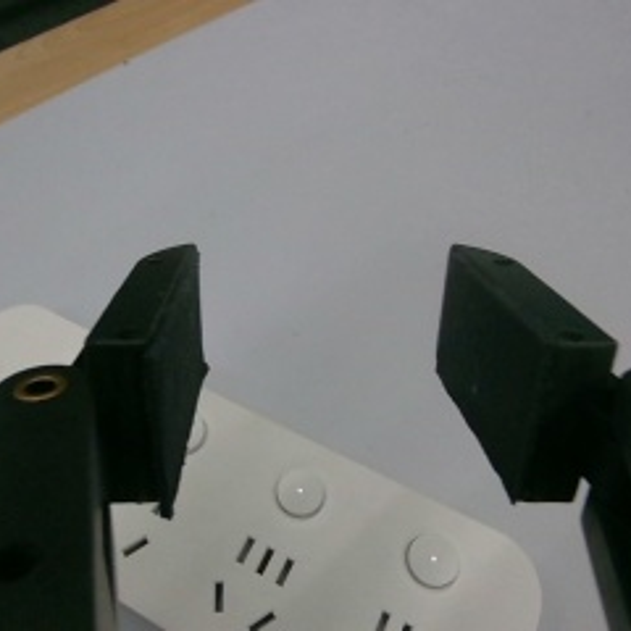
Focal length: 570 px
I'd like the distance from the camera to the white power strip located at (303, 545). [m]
The camera is 0.166 m from the white power strip located at (303, 545).

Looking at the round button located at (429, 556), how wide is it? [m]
Best guess: 0.014 m.

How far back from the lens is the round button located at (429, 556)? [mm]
The camera is 163 mm from the round button located at (429, 556).

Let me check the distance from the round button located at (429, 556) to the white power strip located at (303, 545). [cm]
About 3.6 cm.

